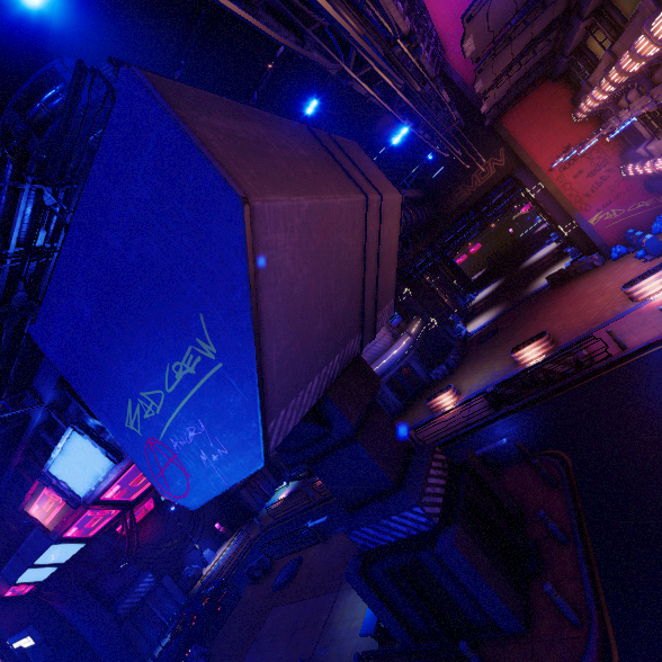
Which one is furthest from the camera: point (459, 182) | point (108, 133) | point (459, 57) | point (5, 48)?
point (5, 48)

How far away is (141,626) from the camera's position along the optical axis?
78.8ft

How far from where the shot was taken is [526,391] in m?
18.4

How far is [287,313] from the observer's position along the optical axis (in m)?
7.12

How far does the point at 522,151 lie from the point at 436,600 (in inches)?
1084

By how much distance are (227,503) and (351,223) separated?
34864 millimetres

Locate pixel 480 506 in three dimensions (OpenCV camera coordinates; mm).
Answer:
(4203, 4953, 10266)

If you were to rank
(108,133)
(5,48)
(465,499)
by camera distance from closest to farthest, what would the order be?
(108,133) → (465,499) → (5,48)

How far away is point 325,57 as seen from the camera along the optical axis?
957 cm

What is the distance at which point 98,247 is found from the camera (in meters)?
6.90

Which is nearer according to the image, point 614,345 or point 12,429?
point 12,429

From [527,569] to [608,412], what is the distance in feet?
22.5

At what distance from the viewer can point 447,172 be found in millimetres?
29901

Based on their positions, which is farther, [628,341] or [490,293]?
[490,293]

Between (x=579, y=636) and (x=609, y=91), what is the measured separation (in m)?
21.0

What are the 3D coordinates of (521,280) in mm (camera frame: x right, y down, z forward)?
(19989, -5269, 38473)

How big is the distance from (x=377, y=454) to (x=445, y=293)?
121 ft

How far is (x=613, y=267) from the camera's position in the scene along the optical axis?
79.2 feet

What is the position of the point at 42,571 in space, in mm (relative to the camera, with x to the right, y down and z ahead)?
(-15243, 12661, 18467)

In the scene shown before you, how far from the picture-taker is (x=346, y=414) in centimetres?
960

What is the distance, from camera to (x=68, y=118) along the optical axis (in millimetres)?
6561

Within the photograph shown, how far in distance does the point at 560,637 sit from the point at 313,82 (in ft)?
76.0

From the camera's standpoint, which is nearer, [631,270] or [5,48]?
[631,270]
